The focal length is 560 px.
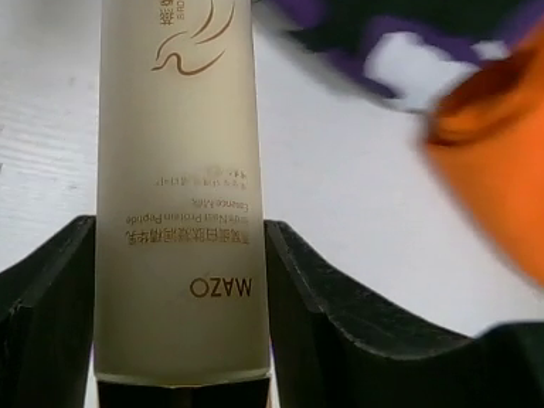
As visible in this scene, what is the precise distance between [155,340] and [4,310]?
1.61 inches

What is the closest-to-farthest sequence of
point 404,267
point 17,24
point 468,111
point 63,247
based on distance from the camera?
1. point 63,247
2. point 17,24
3. point 468,111
4. point 404,267

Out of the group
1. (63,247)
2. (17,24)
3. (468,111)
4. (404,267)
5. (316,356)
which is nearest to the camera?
(316,356)

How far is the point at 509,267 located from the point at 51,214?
13.73 inches

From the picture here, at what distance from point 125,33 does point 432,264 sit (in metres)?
0.321

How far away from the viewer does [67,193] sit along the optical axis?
0.255 m

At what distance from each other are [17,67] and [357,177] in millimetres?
198

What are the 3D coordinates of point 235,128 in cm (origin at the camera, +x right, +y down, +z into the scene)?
(-0.9, -1.9, 13.7)

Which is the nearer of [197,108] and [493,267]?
[197,108]

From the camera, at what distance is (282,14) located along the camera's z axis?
0.225m

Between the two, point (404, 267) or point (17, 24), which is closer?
point (17, 24)

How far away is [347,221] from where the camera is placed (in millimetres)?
348

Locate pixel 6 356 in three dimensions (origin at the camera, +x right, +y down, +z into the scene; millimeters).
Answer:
(-36, 21, 72)

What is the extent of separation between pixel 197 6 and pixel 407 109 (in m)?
0.160

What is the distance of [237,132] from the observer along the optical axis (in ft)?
0.451

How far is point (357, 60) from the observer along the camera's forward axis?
0.245m

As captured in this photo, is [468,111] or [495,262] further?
[495,262]

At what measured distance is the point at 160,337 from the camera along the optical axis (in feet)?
0.385

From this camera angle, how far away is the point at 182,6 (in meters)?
0.135

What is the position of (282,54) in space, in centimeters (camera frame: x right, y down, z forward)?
(0.5, -7.3, 26.9)

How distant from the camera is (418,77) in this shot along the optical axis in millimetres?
258

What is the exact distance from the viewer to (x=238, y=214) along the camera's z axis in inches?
5.20
